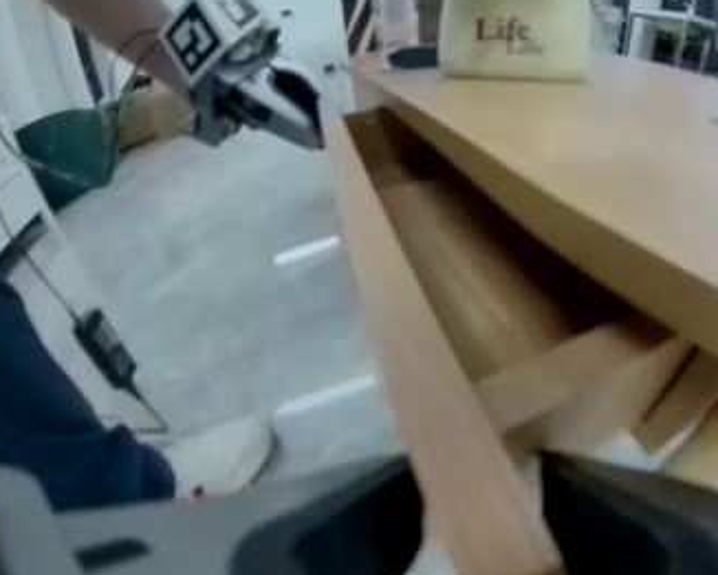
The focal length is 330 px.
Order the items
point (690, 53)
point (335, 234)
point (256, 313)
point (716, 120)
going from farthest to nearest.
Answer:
point (690, 53)
point (335, 234)
point (256, 313)
point (716, 120)

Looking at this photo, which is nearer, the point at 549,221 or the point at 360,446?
the point at 549,221

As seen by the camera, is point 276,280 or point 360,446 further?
point 276,280

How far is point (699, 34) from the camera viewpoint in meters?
1.522

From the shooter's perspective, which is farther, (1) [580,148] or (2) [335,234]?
(2) [335,234]

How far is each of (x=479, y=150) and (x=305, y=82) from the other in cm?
32.6

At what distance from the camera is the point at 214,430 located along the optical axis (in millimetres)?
573

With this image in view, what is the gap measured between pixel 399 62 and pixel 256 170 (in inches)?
62.30

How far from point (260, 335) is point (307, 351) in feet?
0.461

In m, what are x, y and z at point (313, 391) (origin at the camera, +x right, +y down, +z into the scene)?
(-0.090, 0.192, 0.633)

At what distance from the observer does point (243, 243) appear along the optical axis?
115.9 cm

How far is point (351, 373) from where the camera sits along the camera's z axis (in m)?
0.638

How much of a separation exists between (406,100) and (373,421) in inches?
19.53

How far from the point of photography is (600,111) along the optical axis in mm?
131

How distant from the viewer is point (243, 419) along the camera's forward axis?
23.10 inches

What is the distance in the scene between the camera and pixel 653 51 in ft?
7.000

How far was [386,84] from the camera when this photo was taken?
254 mm

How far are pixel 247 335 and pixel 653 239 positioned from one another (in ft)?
2.713

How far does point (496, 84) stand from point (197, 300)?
0.977 metres

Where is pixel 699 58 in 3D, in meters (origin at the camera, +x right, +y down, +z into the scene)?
(2.965, -2.343, 1.666)

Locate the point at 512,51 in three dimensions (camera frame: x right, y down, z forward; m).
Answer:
(0.100, -0.180, 0.200)

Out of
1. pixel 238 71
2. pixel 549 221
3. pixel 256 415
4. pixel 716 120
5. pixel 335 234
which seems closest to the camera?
pixel 549 221

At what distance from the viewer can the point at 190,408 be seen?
696 mm
